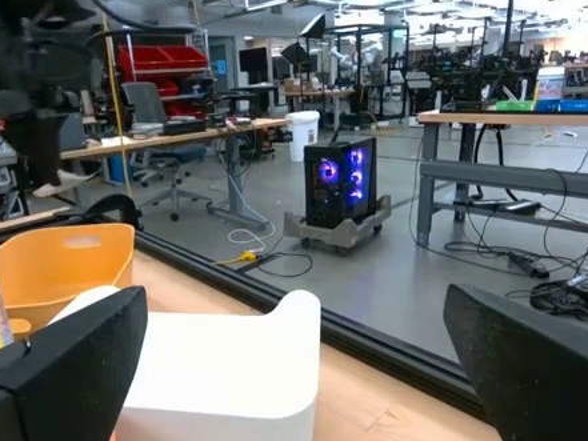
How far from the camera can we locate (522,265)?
2485mm

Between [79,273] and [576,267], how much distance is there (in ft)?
8.572

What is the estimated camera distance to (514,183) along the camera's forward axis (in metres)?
2.119

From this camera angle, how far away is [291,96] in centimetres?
481.1

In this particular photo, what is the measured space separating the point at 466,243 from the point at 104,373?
9.816ft

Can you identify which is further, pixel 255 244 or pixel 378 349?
pixel 255 244

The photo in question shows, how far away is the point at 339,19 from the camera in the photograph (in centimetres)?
493.7

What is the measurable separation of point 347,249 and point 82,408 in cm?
277.3

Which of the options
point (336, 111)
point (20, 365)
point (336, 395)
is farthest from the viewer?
point (336, 111)

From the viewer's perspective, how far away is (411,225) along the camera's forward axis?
318.2 centimetres

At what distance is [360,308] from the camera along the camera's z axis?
2.112 meters

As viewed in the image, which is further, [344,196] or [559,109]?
[344,196]

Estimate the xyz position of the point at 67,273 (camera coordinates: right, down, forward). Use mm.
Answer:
(-285, 67, 515)

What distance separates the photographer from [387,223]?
10.625 ft

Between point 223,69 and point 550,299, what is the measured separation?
12.419 feet

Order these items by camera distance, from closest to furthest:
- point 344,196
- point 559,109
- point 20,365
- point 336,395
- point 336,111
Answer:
point 20,365
point 336,395
point 559,109
point 344,196
point 336,111

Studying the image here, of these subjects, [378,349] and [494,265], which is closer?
[378,349]

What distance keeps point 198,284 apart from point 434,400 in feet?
1.060

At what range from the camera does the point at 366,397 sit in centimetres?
35.4

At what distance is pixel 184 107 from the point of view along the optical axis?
344.9 centimetres

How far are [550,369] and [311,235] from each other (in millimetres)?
2857

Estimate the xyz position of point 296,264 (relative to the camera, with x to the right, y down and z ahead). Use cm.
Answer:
(0.9, 26.7, 263.0)

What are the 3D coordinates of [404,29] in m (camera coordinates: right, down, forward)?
(1.165, -2.031, 4.750)
